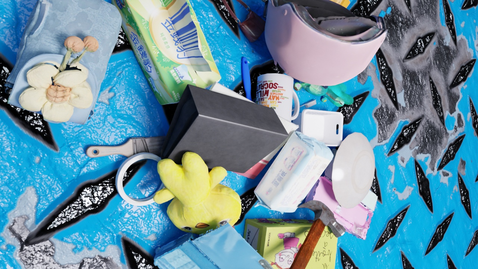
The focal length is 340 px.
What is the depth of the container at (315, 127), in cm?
79.5
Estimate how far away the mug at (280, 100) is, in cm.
71.2
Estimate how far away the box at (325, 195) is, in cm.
87.4
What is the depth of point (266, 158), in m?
0.642
